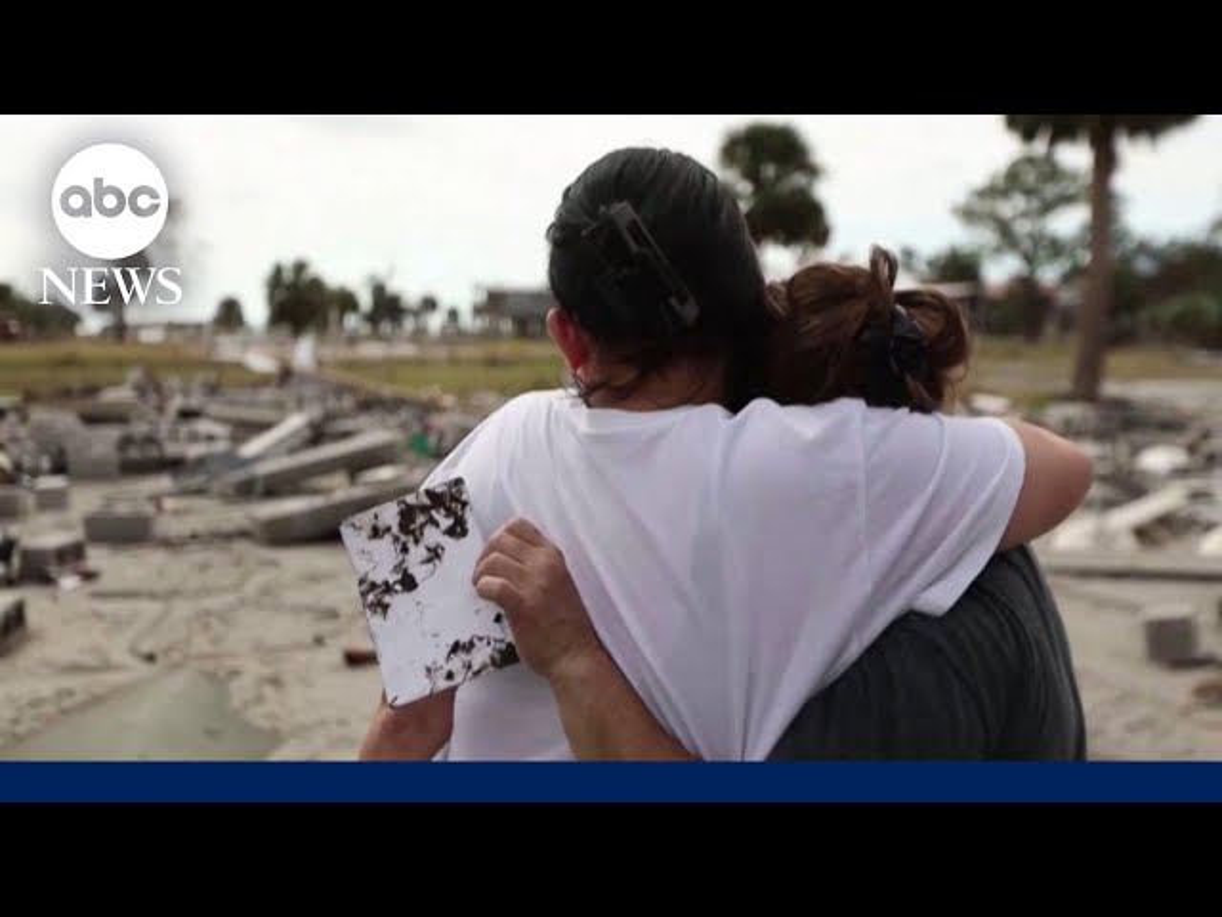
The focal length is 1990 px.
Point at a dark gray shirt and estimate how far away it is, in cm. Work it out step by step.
Position in the image: (955, 682)
Edges: (772, 755), (1066, 644)
Size in the image = √((1066 - 772)² + (755 - 644)²) = 314 px
Actual size ≈ 29.0 cm
Depth = focal length × actual size / size in the image = 1990 × 29.0 / 314 = 183.8 cm
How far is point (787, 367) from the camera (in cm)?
190.5
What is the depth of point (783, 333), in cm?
190.6
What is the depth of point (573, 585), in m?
1.84
